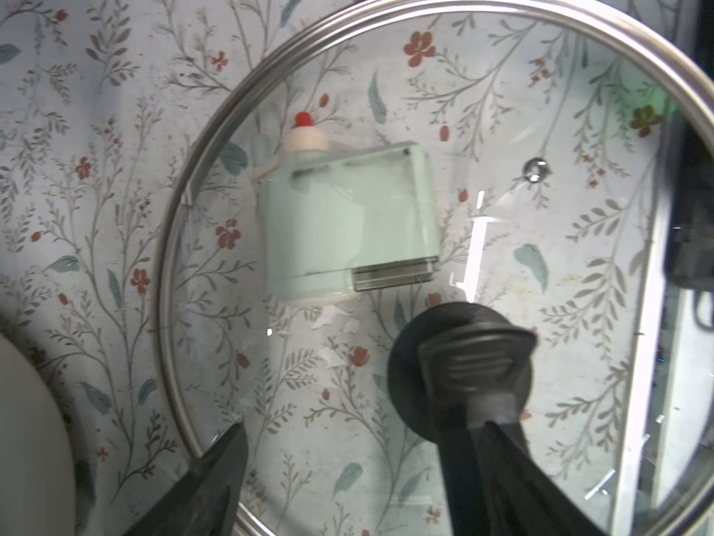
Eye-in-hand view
the point at (591, 255) further from lens than the point at (294, 371)
Answer yes or no.
Answer: No
Now find how far the point at (294, 371) is from the point at (50, 295).
Answer: 19.8 centimetres
Need depth of the point at (706, 64) from the camera.
Answer: 14.9 centimetres
